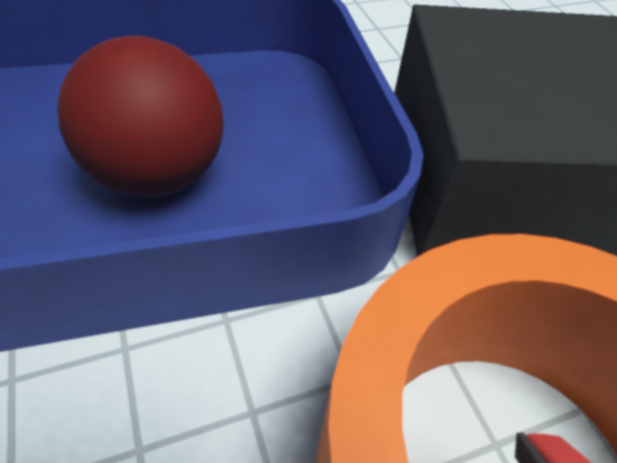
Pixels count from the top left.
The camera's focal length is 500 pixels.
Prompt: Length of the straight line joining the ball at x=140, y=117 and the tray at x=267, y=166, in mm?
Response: distance from the ball at x=140, y=117 to the tray at x=267, y=166 is roughly 65 millimeters

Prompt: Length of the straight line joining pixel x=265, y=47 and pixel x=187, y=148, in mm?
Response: distance from pixel x=265, y=47 to pixel x=187, y=148 is roughly 123 millimeters

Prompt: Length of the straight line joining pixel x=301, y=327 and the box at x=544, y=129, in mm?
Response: distance from pixel x=301, y=327 to the box at x=544, y=129 is roughly 101 millimeters

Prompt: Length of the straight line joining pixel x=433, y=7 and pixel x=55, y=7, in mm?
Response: distance from pixel x=433, y=7 to pixel x=55, y=7 is roughly 167 millimeters

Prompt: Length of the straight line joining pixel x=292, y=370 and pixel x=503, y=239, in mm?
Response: distance from pixel x=292, y=370 to pixel x=503, y=239 is roughly 75 millimeters

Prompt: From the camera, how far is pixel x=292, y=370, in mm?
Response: The distance from the camera to pixel x=292, y=370 is 156 millimeters.

